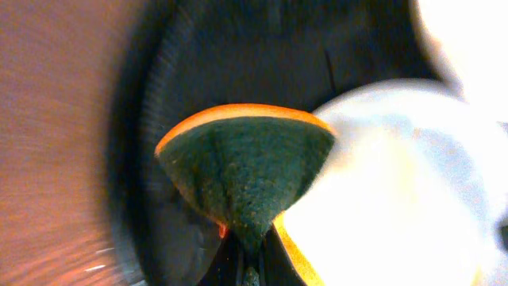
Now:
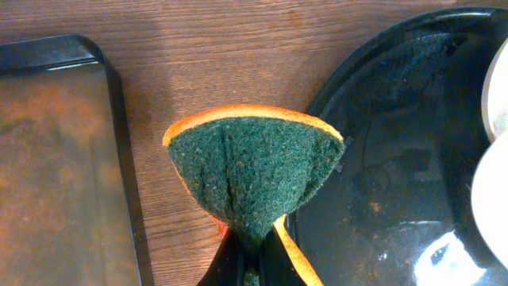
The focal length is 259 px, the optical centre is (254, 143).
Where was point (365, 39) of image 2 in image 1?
out of view
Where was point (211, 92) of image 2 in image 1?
out of view
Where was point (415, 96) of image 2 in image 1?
[312, 11]
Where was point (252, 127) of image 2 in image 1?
moved
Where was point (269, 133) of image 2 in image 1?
moved
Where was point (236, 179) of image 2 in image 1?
moved
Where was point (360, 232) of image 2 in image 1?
hidden
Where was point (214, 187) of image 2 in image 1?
moved
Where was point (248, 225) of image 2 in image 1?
moved
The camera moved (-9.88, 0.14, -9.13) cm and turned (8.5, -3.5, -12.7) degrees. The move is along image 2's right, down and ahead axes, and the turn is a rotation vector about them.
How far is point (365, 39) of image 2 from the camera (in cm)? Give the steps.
Match in image 1: out of view, so can't triangulate
Estimated depth: about 25.0 cm
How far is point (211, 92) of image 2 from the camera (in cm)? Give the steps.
Match in image 1: out of view, so can't triangulate
Estimated depth: about 23.8 cm
